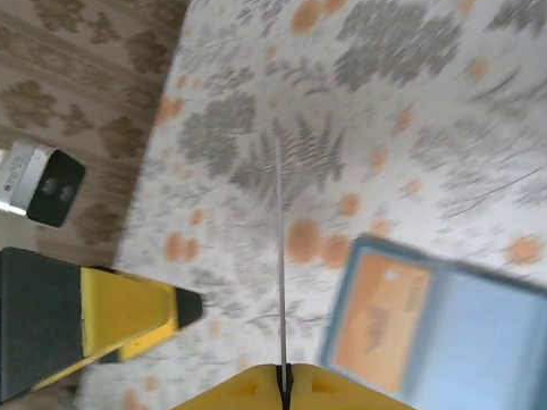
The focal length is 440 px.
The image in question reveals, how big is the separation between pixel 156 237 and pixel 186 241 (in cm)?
7.5

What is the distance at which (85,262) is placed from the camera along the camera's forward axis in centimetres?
69.2

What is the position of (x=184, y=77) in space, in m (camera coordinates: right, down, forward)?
(-0.126, -0.179, 0.631)

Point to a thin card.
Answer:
(282, 265)

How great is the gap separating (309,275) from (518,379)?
0.179 meters

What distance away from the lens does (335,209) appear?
0.374 metres

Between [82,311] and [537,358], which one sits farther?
[537,358]

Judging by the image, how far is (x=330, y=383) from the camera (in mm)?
80

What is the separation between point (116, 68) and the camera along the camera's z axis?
685 mm

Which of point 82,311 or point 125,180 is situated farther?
point 125,180

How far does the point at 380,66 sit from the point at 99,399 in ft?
1.812

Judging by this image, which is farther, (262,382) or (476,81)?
(476,81)

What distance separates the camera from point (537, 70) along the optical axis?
27.9cm

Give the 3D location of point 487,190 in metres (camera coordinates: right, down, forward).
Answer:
(0.139, -0.009, 0.285)

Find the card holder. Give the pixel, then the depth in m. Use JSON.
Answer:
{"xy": [503, 367], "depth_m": 0.244}

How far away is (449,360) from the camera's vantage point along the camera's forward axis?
0.871 feet

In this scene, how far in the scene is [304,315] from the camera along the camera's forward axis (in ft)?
1.219

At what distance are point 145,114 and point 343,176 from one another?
0.456m

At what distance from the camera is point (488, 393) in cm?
24.5
